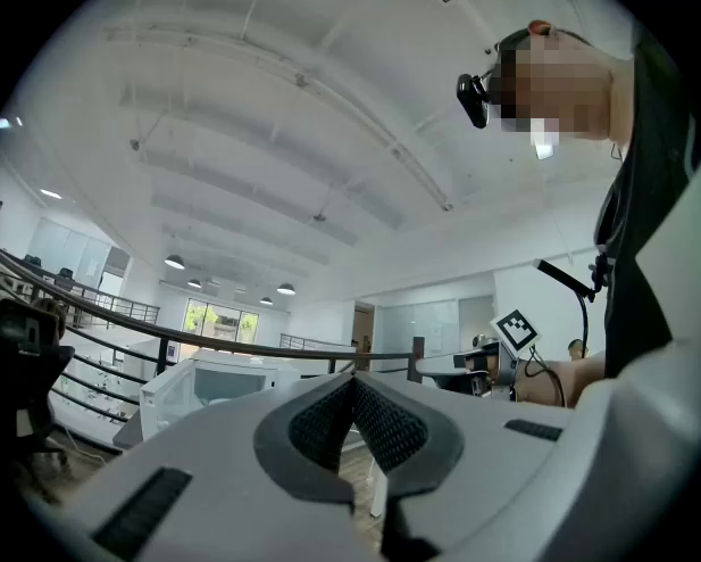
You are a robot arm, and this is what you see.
Input: Could you check which is nearer to the camera, the point at (247,189) or the point at (375,242)?
A) the point at (375,242)
B) the point at (247,189)
Output: B
Input: distance from camera to the point at (250,242)?
A) 4.6 m
B) 14.1 m
C) 8.0 m
Output: A
Input: What's nearer the camera in this picture, the point at (241,225) or the point at (352,151)?
A) the point at (241,225)
B) the point at (352,151)
Output: B
Input: Determine the additional camera distance of the point at (235,242) over the point at (266,385).
A) 3.9 m
B) 12.8 m
C) 7.1 m
Output: A
Input: How far do you reckon the point at (250,242) is from the point at (241,225)?
A) 0.7 m
B) 0.3 m
C) 0.1 m
D) 0.2 m
Output: A
Input: Distance, the point at (247,189) to the point at (235,242)?
A) 2.0 m
B) 1.0 m
Output: A
